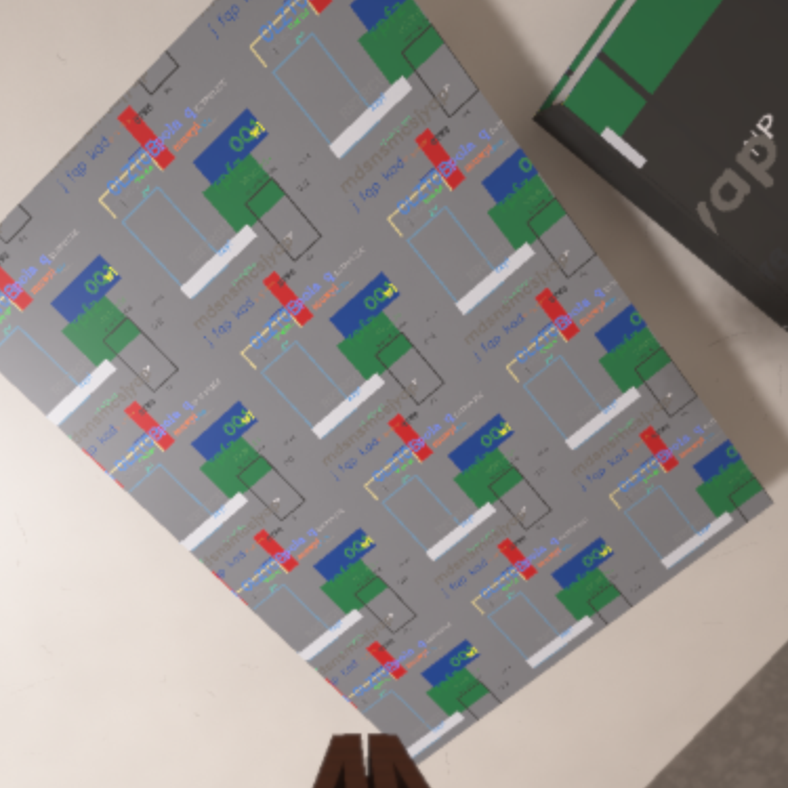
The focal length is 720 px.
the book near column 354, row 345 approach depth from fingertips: 10.5 cm.
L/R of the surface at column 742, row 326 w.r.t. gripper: Right.
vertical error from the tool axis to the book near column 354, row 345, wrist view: 4.8 cm up.
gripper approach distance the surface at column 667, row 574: 10.8 cm.
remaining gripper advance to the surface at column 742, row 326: 13.1 cm.
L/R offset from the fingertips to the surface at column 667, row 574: 10.4 cm right.
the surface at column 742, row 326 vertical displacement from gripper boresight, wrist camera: 4.9 cm up.
